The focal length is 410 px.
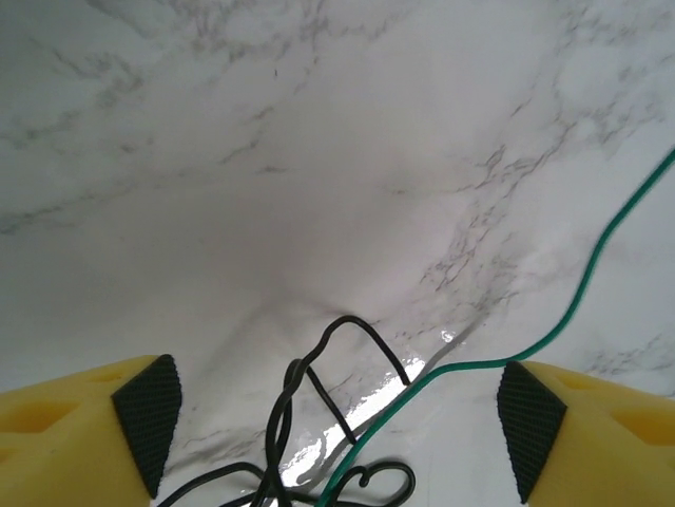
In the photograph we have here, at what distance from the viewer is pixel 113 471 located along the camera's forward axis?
0.229ft

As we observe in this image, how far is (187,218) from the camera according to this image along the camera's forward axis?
14.5 centimetres

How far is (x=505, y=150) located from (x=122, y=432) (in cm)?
17.6

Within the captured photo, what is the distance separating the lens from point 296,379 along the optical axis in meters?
0.149

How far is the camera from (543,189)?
188 millimetres

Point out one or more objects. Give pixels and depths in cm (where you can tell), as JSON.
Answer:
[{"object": "black wire", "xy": [307, 364]}, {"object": "green wire", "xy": [591, 265]}, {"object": "marble table", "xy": [265, 158], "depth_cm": 15.3}]

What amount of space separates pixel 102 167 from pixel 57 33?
4.6 centimetres

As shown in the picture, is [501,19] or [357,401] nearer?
[357,401]

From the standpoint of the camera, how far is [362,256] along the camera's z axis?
16.3 centimetres

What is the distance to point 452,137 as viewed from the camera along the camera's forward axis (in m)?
0.175

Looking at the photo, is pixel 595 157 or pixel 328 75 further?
pixel 595 157

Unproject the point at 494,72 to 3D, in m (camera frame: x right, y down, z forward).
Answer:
(0.071, -0.080, 0.182)

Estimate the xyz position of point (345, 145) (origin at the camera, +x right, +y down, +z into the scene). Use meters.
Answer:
(0.004, -0.042, 0.162)

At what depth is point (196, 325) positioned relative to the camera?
5.73 inches

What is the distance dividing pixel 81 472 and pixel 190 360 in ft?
0.276

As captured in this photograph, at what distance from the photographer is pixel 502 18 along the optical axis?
184 mm

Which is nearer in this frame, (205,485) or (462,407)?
(205,485)

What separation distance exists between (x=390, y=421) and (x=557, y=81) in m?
0.171
